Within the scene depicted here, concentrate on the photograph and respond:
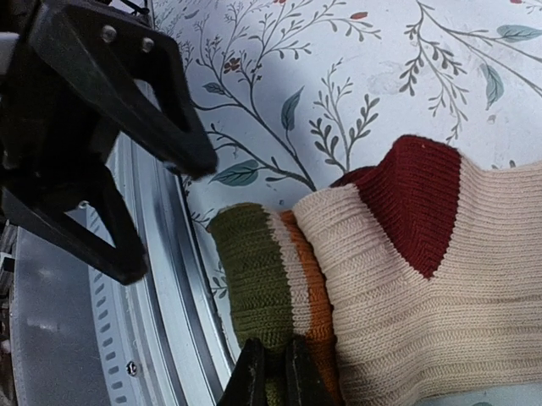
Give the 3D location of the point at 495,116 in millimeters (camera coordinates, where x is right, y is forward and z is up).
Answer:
(95, 94, 36)

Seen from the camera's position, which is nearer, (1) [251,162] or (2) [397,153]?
(2) [397,153]

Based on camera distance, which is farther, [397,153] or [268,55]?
[268,55]

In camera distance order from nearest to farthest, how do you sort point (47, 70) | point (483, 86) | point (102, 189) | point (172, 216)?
1. point (47, 70)
2. point (483, 86)
3. point (102, 189)
4. point (172, 216)

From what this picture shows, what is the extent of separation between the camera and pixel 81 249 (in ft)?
0.314

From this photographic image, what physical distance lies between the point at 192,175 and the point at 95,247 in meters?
0.055

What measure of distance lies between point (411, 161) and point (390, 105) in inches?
1.91

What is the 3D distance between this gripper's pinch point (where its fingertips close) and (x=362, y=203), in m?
0.059

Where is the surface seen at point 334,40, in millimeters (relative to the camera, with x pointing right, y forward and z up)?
(37, 151, 96)

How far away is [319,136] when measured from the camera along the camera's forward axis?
0.136 metres

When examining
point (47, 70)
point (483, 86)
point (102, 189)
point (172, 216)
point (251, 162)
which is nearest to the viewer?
point (47, 70)

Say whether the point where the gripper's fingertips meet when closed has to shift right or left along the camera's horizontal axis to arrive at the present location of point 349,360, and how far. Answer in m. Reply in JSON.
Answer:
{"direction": "right", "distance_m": 0.023}

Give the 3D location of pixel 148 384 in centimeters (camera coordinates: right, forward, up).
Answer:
(-7.6, 14.2, -11.4)

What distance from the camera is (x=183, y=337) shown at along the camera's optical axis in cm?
14.2

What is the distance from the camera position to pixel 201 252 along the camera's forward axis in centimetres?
15.3

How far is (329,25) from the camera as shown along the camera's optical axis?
0.515ft

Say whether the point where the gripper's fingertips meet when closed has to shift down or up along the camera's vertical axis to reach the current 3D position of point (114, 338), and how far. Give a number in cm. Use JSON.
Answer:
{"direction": "down", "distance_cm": 4.7}

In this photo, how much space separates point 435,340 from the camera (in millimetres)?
77

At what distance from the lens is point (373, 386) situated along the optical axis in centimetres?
7.3

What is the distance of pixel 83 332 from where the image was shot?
0.642 feet

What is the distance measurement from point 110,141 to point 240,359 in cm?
12.9

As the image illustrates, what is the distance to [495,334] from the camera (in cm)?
6.7

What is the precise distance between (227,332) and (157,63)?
12.8cm

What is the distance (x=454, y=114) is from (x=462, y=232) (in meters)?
0.056

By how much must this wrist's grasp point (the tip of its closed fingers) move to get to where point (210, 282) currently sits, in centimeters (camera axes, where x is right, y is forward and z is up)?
(-3.3, 5.0, 1.0)

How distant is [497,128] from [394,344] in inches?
3.74
